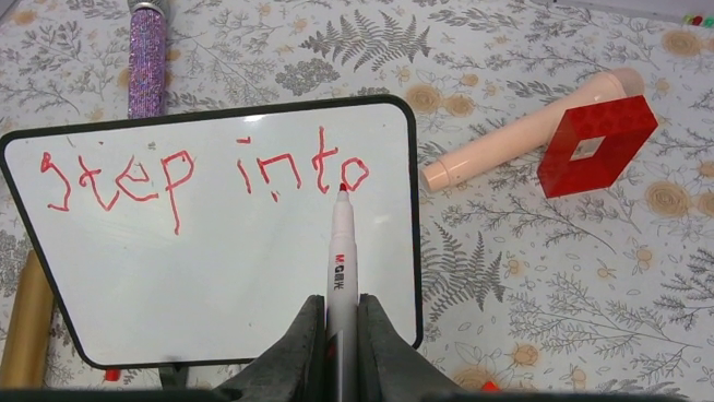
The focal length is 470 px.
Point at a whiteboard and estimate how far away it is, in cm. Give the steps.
Location: (175, 204)
Edges: (38, 251), (418, 219)
Span in pixels = sqrt((418 - 38)**2 + (251 - 219)**2) = 381 px
Actual span ~ 29.4 cm
Distance = focal length * actual span / span in pixels = 470 * 29.4 / 381 = 36.3 cm
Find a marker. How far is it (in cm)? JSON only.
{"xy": [342, 291], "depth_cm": 14.5}
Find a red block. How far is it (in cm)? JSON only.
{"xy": [618, 122], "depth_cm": 37.2}
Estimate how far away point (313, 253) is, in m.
0.357
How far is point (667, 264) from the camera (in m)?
0.420
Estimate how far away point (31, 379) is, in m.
0.416
